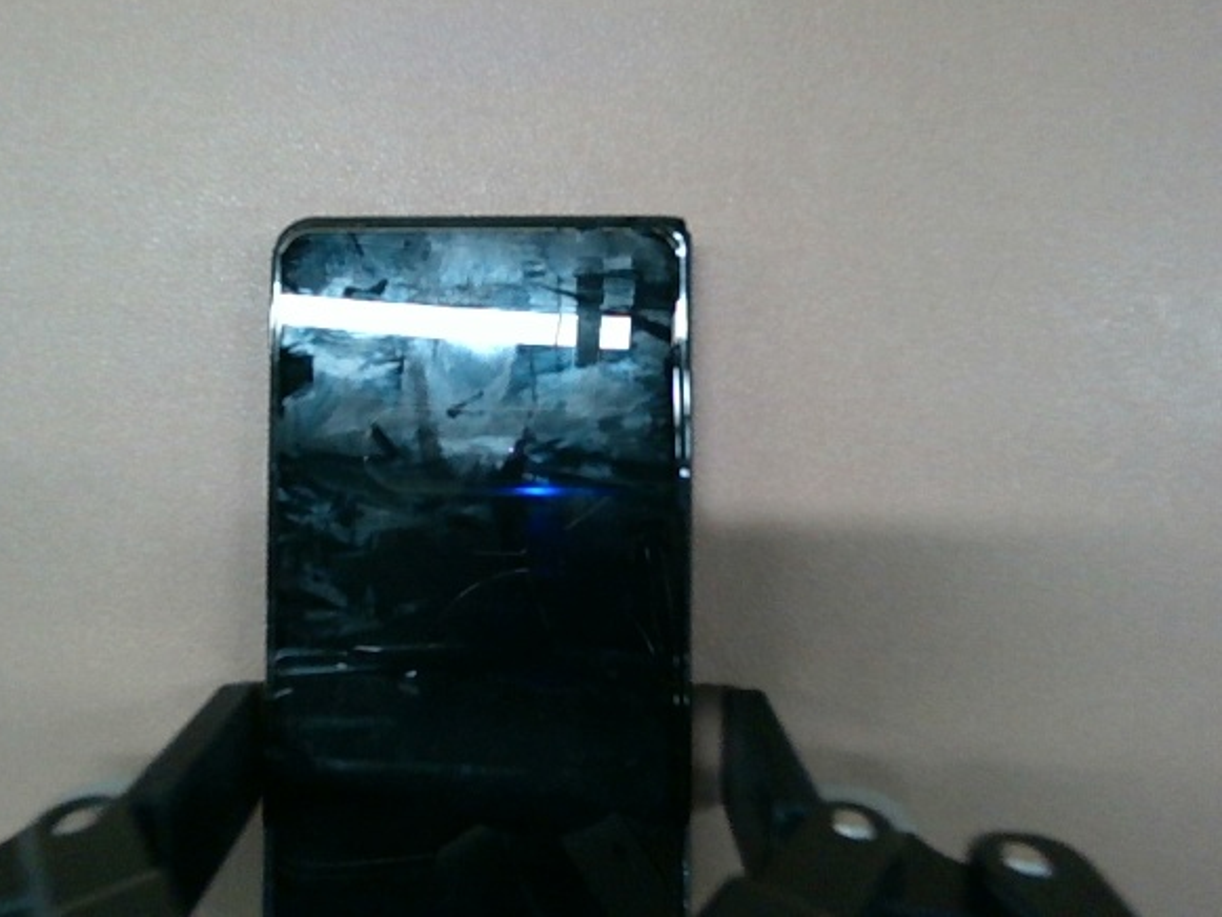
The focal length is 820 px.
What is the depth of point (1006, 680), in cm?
15.0
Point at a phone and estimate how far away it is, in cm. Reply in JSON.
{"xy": [480, 413], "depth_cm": 14.0}
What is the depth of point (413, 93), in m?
0.15
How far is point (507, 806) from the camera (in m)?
0.14
